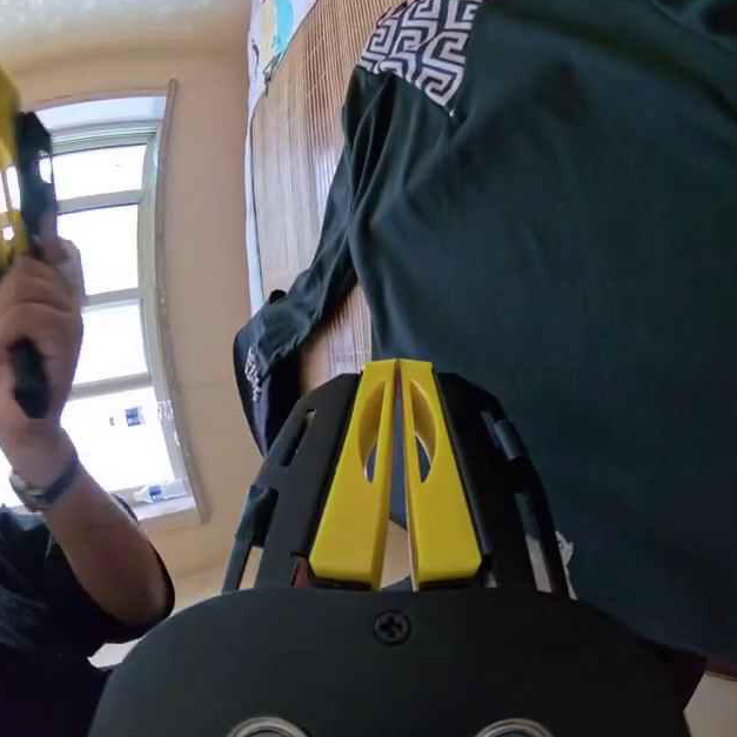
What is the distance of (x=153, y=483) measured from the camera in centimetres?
118.5

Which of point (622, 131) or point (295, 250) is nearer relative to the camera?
point (622, 131)

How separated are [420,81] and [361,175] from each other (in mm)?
121

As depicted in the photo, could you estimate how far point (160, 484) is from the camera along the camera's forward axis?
1.184 metres

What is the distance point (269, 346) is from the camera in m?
0.538

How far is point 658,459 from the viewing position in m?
0.124

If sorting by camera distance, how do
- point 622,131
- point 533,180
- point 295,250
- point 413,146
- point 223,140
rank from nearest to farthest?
point 622,131, point 533,180, point 413,146, point 295,250, point 223,140

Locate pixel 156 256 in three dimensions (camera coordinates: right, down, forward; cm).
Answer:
(-81.7, -42.6, 108.3)

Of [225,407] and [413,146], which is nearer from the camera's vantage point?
[413,146]

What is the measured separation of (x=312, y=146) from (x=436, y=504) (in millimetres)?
535

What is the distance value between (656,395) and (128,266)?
64.08 inches

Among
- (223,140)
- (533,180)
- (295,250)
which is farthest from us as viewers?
(223,140)

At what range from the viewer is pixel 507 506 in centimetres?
6.7

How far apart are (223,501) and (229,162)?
4.546ft

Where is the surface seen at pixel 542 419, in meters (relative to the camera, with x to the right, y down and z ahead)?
(0.108, 0.031, 0.185)

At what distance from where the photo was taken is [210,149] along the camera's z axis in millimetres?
1104

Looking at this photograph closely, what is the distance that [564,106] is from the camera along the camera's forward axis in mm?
132

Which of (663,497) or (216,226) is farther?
(216,226)

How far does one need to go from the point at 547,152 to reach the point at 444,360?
162 millimetres

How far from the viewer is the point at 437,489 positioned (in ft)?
0.239

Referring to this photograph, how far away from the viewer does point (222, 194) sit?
1.150 meters

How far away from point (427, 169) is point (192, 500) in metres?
1.418

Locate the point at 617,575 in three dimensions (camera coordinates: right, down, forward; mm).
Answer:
(152, 128, 142)
